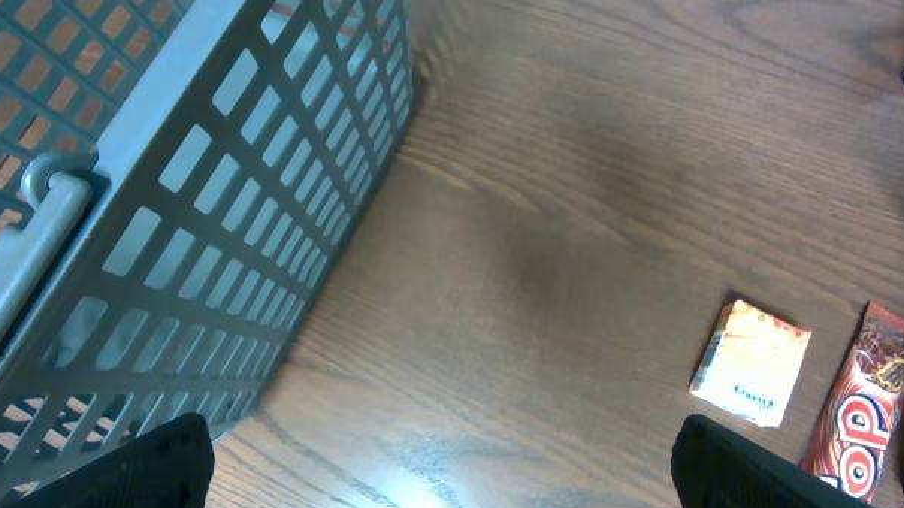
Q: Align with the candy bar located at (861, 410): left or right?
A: right
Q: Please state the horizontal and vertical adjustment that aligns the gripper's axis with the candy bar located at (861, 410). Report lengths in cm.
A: right: 28.4 cm and down: 15.4 cm
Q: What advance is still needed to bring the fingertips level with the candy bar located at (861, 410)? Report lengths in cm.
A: 17.8 cm
